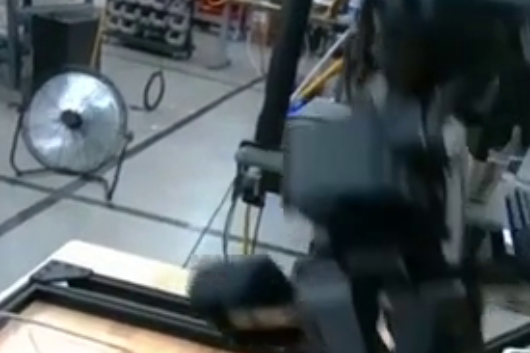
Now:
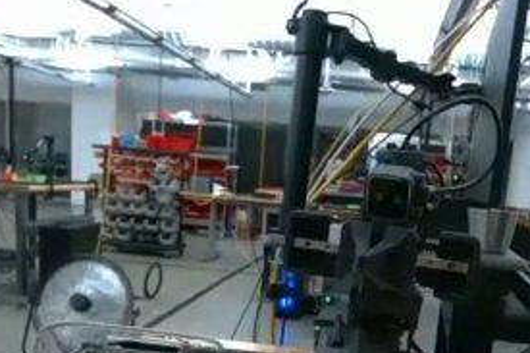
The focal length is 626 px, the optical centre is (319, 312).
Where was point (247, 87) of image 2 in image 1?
out of view
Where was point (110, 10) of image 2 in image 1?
out of view
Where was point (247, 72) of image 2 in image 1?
out of view
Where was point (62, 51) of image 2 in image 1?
out of view
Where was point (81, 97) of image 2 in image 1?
out of view
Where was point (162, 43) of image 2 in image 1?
out of view
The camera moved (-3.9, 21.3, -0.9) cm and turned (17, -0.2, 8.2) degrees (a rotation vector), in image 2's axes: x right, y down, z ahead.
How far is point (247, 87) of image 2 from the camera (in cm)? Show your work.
Same point in image 1: out of view, so can't triangulate
Estimated depth ≈ 504.0 cm
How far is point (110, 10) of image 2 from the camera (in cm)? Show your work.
Same point in image 1: out of view, so can't triangulate
Estimated depth ≈ 489.1 cm
